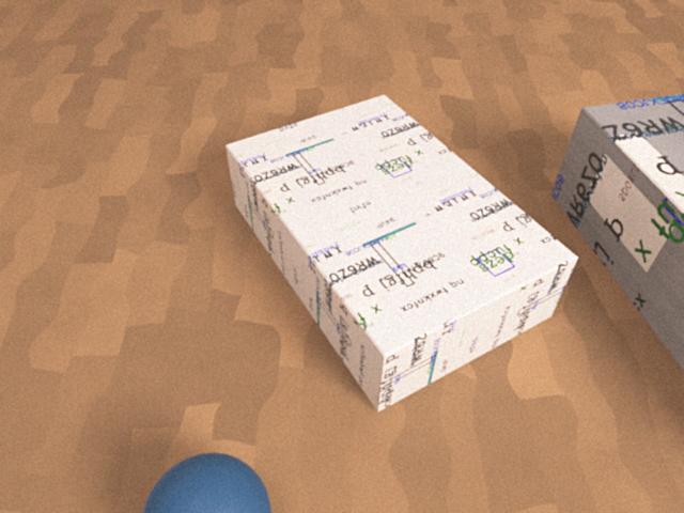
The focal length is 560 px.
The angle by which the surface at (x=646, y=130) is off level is 0 deg.
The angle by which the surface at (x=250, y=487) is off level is 51 deg.
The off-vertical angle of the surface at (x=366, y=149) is 90 deg.
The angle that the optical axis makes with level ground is 47 deg.
